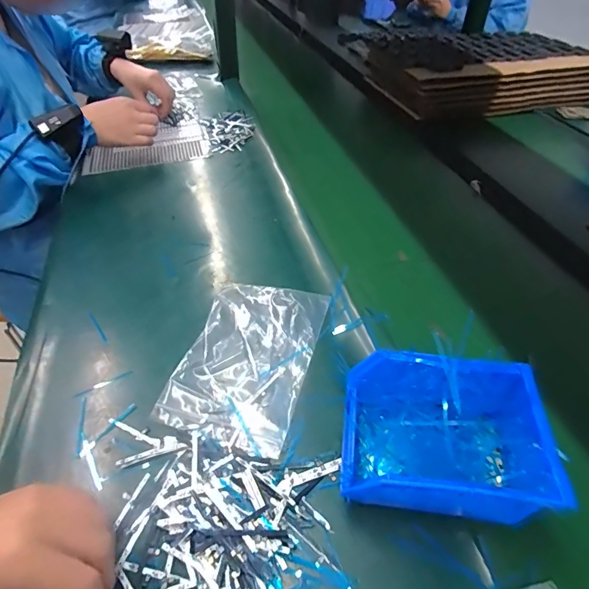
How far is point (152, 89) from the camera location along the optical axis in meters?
0.827

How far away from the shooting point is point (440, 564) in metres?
0.282

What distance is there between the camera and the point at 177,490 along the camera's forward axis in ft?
1.029

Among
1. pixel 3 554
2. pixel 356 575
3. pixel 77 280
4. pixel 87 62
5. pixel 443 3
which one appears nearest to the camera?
pixel 3 554

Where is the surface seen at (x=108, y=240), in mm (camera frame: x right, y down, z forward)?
(-272, -78, 582)

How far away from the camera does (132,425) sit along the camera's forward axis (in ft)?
1.188

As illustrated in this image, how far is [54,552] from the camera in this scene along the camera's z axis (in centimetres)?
22.8

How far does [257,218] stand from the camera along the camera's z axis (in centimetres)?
60.2

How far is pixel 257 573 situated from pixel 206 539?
0.043 meters

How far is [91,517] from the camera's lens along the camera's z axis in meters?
0.256

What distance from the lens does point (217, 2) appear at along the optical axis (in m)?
0.952

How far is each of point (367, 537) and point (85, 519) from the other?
0.197 meters

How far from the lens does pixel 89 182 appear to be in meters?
0.687

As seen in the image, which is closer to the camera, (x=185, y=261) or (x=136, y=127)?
(x=185, y=261)

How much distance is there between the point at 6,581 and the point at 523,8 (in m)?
1.989

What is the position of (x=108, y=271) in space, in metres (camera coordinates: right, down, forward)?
(-0.248, -0.030, 0.532)

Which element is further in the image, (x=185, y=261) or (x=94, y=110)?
(x=94, y=110)

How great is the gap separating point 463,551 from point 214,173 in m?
0.621

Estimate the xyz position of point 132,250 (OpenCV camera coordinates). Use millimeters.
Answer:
(-228, -62, 562)

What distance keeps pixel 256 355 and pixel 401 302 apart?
799 millimetres

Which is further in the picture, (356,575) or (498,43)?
(498,43)

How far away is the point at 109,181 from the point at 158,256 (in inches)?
9.66

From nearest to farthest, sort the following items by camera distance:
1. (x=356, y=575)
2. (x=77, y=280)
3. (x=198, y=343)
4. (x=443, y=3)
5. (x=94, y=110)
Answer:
(x=356, y=575) < (x=198, y=343) < (x=77, y=280) < (x=94, y=110) < (x=443, y=3)
